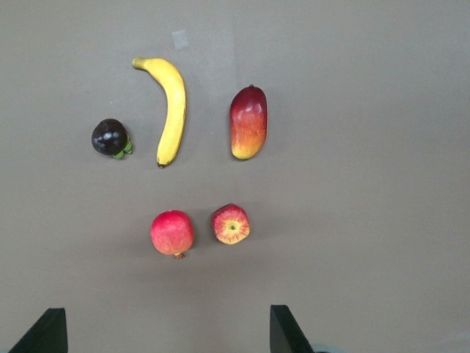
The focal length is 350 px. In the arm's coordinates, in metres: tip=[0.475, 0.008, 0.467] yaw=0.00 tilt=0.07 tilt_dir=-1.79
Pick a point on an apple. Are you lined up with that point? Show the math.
Apple: pixel (230, 222)
Spot straight below the gripper: (190, 178)
Offset right in the image ≈ 0.066 m
Offset up in the image ≈ -0.067 m
Image right, in the arm's axes = (cos(yaw), sin(yaw)) = (cos(0.00), sin(0.00)) = (1.000, 0.000)
Image up, in the arm's axes = (-sin(yaw), cos(yaw)) = (0.000, 1.000)
Move = offset right · image right + offset up · image up = 0.066 · (1.000, 0.000) + (-0.067) · (0.000, 1.000) = (0.066, -0.067) m
Target = tip + move = (0.475, 0.008) + (0.066, -0.067) = (0.541, -0.059) m
Distance to move = √(0.066² + (-0.067)²) = 0.094 m
Lined up (within 0.02 m)? 0.094 ≥ 0.02, so no
